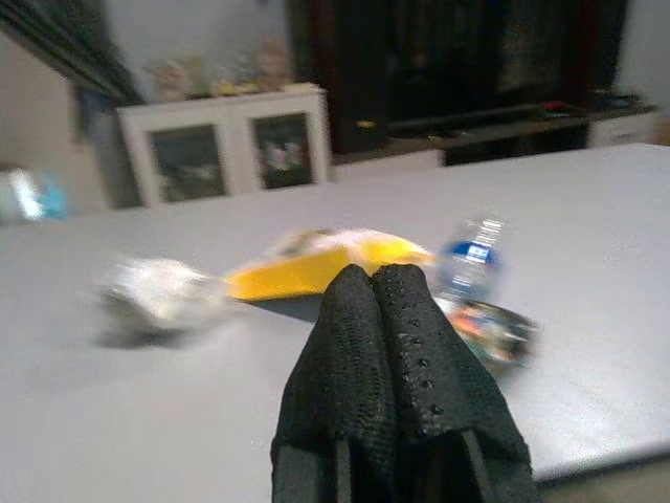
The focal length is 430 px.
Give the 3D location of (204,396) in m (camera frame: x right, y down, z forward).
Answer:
(-0.092, 0.101, 0.292)

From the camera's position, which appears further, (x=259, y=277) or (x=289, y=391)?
(x=259, y=277)

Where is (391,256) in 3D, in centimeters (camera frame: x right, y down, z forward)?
(4.2, 0.4, 33.5)

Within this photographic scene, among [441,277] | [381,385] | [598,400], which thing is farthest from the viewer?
[441,277]

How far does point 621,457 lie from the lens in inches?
8.77

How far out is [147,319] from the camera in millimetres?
331

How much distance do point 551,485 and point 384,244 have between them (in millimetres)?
191

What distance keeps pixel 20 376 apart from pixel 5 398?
0.025 meters

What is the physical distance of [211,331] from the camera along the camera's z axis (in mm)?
367

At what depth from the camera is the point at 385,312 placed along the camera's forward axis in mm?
76

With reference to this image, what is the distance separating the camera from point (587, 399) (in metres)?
0.260

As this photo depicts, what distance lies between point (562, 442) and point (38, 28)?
1.646m

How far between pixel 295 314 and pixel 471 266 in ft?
0.518

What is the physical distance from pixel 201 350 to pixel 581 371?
11.09 inches

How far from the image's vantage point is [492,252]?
0.359 m

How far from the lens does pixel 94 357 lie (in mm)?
345

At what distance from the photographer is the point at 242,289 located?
16.23 inches

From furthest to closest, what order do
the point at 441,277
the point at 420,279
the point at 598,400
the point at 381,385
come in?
the point at 441,277 > the point at 598,400 > the point at 420,279 > the point at 381,385

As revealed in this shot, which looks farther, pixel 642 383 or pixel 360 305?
pixel 642 383

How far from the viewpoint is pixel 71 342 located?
14.53 inches

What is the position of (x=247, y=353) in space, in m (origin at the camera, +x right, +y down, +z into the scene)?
(-0.071, 0.081, 0.334)

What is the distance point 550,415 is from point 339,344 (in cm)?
24.1

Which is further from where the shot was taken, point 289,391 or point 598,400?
point 598,400
